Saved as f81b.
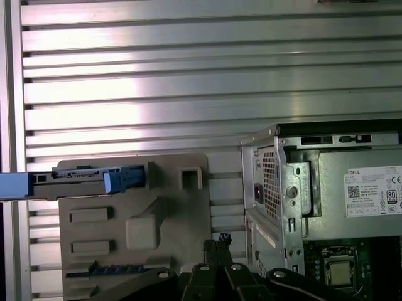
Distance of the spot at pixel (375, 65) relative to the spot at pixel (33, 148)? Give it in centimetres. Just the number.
53.9

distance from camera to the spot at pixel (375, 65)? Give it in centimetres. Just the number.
38.3

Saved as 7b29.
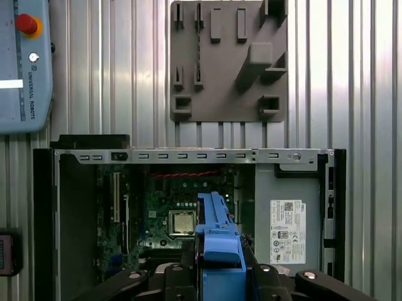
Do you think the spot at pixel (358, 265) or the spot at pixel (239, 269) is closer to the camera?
spot at pixel (239, 269)

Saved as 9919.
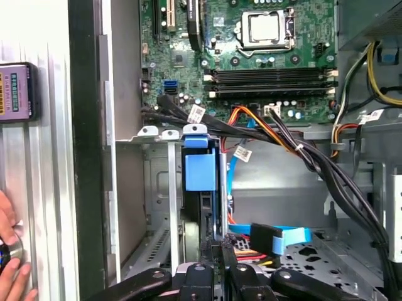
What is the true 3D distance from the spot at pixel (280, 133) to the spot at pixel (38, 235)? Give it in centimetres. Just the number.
35.9

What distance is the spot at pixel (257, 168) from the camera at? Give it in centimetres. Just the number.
33.3

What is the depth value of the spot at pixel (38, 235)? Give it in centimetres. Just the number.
35.3

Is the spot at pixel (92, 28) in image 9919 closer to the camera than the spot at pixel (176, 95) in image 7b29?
Yes

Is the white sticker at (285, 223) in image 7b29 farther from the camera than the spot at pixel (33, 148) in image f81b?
No

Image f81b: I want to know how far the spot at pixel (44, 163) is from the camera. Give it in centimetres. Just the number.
36.8

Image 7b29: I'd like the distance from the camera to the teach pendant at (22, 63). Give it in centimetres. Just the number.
41.4

